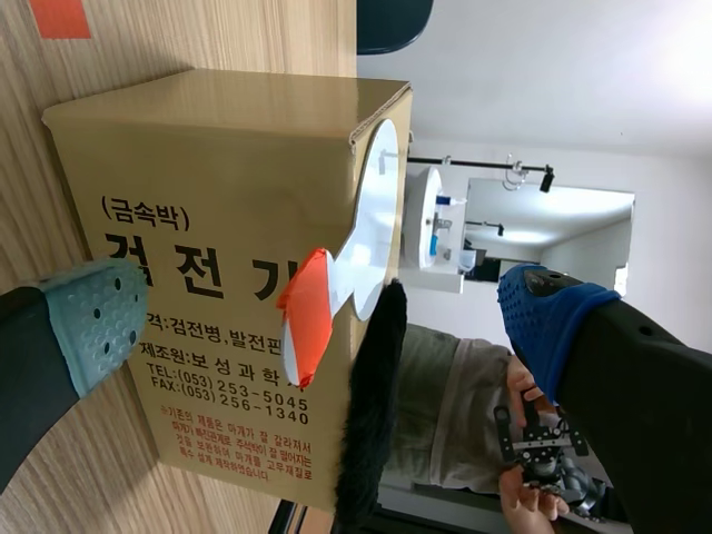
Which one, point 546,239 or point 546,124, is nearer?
point 546,124

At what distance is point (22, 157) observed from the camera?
0.436 feet

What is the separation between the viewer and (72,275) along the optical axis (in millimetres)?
89

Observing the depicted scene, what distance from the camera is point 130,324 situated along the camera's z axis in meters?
0.103

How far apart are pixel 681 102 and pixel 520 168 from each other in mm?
664

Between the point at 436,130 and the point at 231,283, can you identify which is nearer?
the point at 231,283

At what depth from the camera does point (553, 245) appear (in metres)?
2.498

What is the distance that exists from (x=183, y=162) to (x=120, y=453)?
0.144 metres

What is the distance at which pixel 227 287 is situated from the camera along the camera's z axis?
14.7 cm

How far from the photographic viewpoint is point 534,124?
2045mm

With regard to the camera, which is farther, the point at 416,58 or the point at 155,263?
the point at 416,58

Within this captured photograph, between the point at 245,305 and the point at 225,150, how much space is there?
54 mm

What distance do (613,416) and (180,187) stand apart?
0.412 ft

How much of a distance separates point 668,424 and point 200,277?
133 mm

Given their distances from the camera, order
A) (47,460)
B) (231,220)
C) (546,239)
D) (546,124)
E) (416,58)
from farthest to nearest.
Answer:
1. (546,239)
2. (546,124)
3. (416,58)
4. (47,460)
5. (231,220)

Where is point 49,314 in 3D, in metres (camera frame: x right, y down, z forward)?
(-0.059, 0.009, 0.082)

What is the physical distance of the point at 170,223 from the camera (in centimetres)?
14.0

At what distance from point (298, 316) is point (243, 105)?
8.6 cm

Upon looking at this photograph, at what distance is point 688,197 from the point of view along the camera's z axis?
2.131 m

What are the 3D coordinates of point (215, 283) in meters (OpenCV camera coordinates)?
(-0.050, 0.006, 0.148)

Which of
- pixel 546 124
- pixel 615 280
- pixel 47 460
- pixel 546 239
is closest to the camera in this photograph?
pixel 47 460

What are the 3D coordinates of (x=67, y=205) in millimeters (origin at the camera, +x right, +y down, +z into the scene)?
(-103, -21, 150)

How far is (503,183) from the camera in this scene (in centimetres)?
239.4
